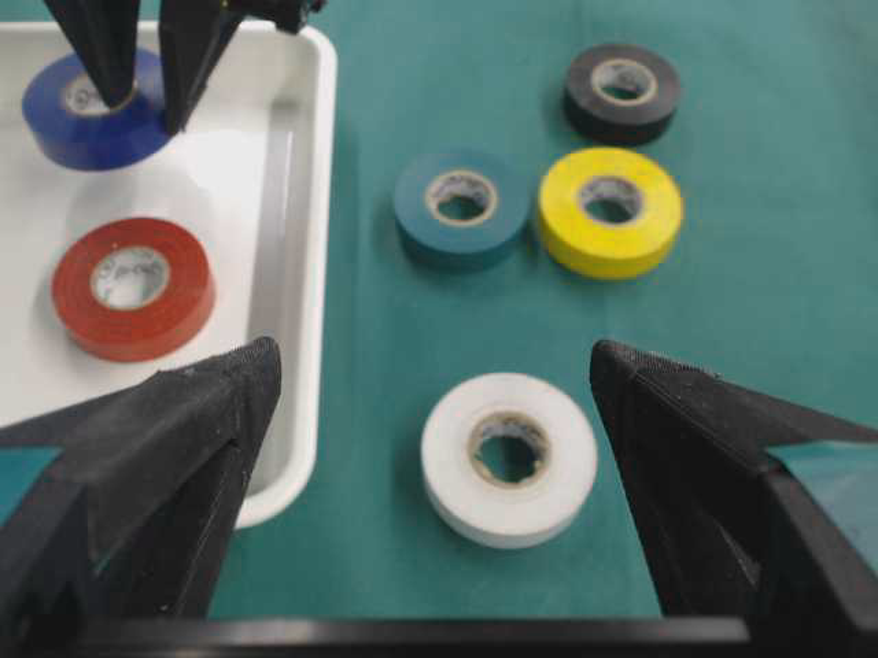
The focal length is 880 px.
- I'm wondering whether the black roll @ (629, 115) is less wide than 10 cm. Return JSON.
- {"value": true}
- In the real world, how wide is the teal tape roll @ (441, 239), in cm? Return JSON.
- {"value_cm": 7.0}
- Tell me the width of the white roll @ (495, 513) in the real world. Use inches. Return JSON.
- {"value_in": 3.0}
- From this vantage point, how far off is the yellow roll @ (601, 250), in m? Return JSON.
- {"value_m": 0.449}
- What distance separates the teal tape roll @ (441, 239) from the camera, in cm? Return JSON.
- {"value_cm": 45.1}
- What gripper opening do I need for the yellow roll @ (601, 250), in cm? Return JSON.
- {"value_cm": 7.4}
